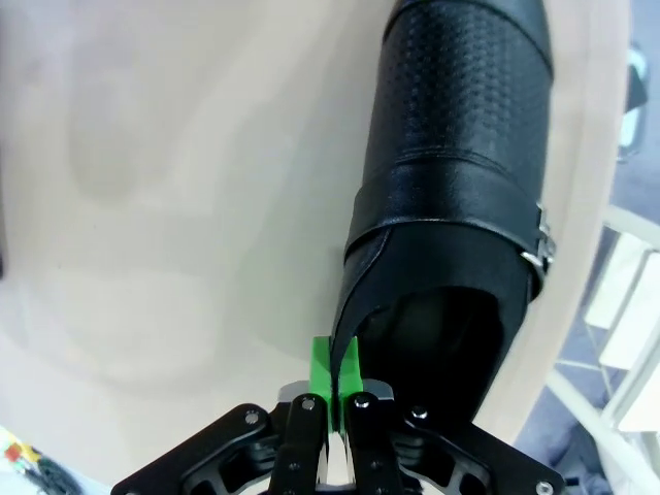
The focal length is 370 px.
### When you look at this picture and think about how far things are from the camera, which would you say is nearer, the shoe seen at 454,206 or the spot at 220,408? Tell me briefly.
The shoe seen at 454,206 is the nearer one.

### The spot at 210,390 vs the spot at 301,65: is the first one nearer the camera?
Nope.

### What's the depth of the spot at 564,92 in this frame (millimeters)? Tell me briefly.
Looks like 164 mm.

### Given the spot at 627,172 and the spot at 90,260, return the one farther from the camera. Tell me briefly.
The farther one is the spot at 627,172.

